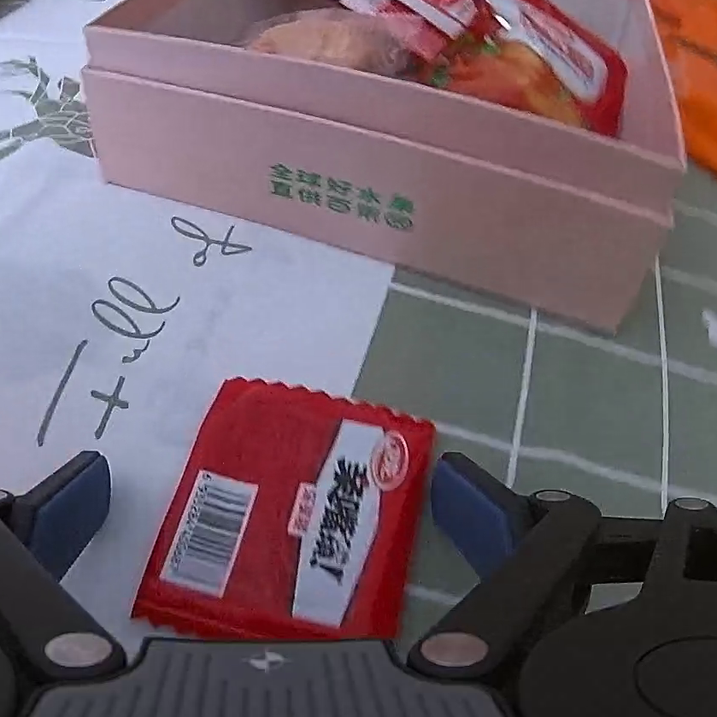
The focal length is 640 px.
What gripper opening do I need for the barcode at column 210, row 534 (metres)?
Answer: around 0.013 m
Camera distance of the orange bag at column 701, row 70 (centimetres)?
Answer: around 24.5 cm
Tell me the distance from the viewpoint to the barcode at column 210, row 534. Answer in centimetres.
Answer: around 12.6 cm
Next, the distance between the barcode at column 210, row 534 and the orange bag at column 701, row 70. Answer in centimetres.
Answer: around 30.4 cm
